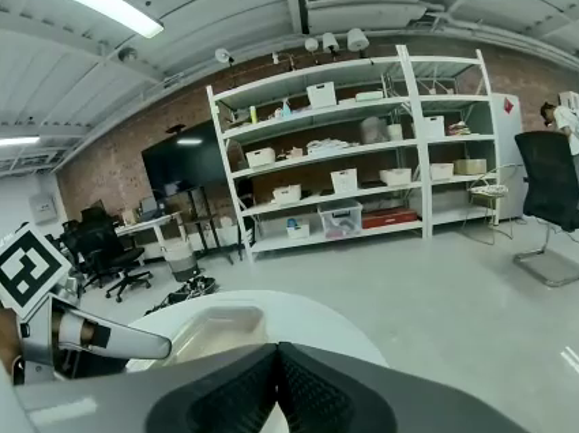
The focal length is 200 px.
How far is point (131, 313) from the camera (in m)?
1.875
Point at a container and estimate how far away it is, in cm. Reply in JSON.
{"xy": [342, 217], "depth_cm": 210.6}
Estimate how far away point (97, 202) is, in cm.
292.9
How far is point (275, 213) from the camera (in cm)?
297.3
